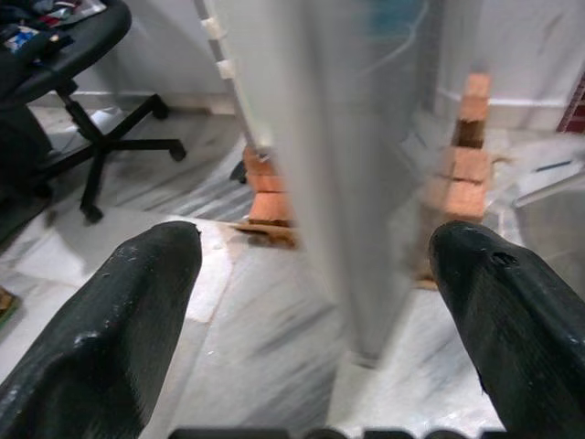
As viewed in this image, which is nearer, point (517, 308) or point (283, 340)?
point (517, 308)

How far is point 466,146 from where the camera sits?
2.957ft

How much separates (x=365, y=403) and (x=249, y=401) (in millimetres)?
234

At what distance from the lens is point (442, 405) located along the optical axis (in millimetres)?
682

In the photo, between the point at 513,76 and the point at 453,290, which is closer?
the point at 453,290

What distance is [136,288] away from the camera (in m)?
0.07

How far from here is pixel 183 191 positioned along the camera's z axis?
3.989ft

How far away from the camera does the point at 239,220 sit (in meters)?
1.06

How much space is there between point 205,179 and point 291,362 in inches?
26.64

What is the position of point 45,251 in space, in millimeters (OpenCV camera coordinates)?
(-802, 109, 1189)

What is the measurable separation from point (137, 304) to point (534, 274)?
0.232 feet

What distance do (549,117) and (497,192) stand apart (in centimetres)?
27.8

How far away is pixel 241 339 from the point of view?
0.84 meters

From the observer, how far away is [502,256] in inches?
2.94

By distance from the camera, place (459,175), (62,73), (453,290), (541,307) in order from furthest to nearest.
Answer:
(62,73)
(459,175)
(453,290)
(541,307)

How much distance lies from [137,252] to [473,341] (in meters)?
0.07

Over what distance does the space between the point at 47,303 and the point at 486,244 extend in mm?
1241

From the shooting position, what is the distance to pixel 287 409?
736 millimetres

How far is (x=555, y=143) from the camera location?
99.2cm

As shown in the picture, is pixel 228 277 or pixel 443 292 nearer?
pixel 443 292

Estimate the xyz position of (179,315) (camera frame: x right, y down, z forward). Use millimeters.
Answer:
(-27, 23, 88)

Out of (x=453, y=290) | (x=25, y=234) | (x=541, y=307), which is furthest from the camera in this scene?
(x=25, y=234)

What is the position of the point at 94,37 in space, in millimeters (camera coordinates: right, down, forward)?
(-524, -470, 968)
